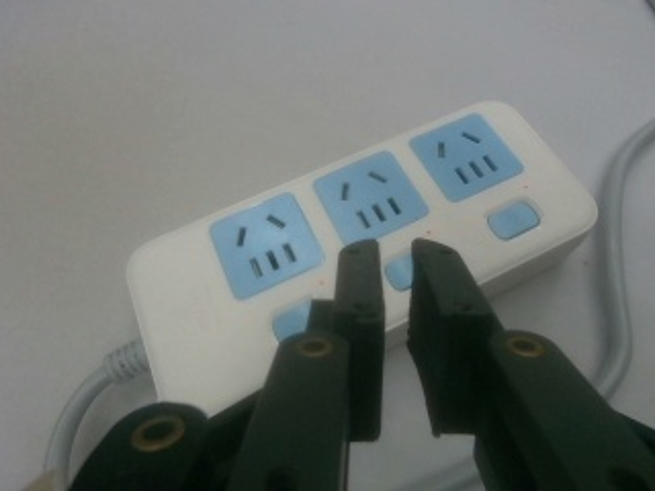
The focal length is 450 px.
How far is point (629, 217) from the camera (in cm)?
19.2
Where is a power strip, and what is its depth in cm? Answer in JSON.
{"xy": [465, 185], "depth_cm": 16.8}
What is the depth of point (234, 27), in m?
0.256
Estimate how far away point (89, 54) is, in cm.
25.0
